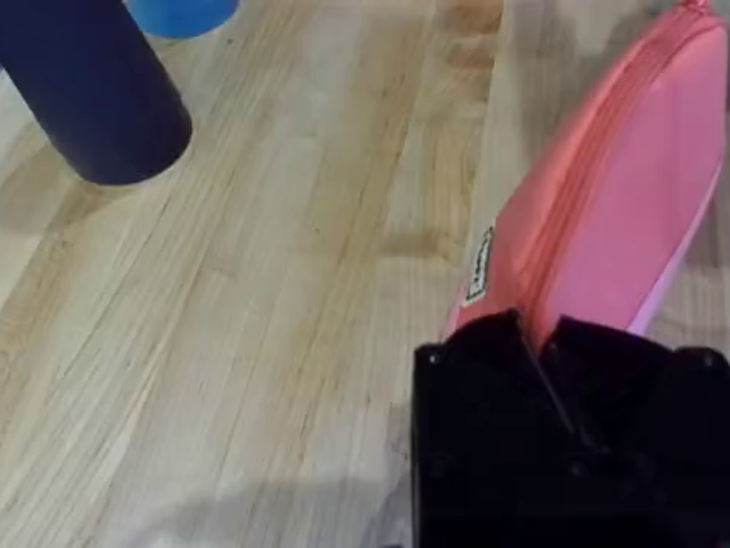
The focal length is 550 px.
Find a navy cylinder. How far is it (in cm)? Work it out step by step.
Location: (85, 84)
Endpoints: (29, 106), (142, 34)
Apparent size = sqrt((142 - 29)^2 + (106 - 34)^2) = 134 px
Real size ≈ 6.7 cm
Distance = focal length * real size / apparent size = 550 * 6.7 / 134 = 27.5 cm
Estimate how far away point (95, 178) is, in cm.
31.7
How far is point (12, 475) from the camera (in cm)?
24.8
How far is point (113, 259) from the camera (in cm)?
29.8
